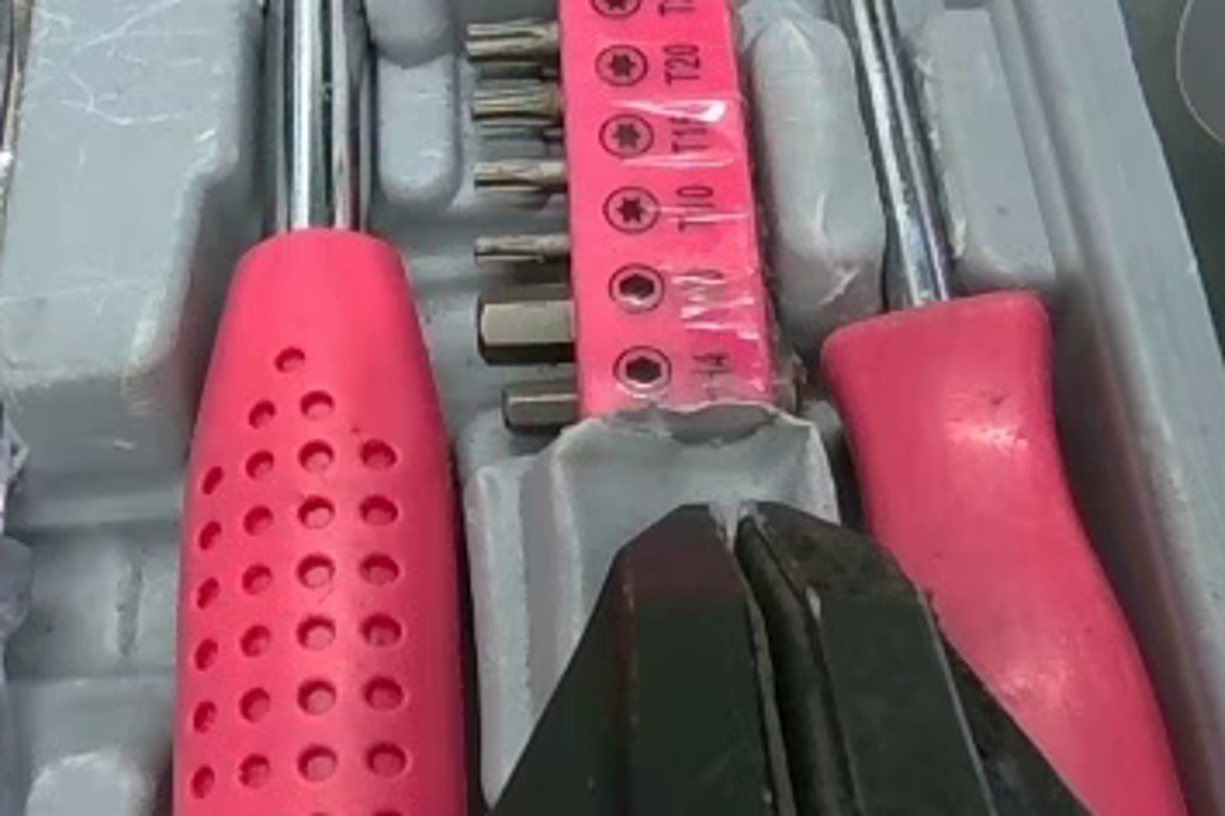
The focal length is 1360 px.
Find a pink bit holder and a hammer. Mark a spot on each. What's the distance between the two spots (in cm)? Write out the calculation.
Pink bit holder: at (634, 167), depth: about 11.6 cm
Hammer: at (316, 451), depth: about 10.5 cm
Gap in the image plane: about 3.5 cm
Depth gap = 11.6 - 10.5 = 1.1 cm
Total distance = sqrt(gap in the image plane^2 + depth gap^2) = sqrt(3.5^2 + 1.1^2) = 3.7 cm
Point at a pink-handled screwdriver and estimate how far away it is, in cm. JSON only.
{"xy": [977, 416], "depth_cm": 10.4}
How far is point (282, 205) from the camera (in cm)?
12.1
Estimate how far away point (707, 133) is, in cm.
11.8
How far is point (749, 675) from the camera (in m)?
0.073
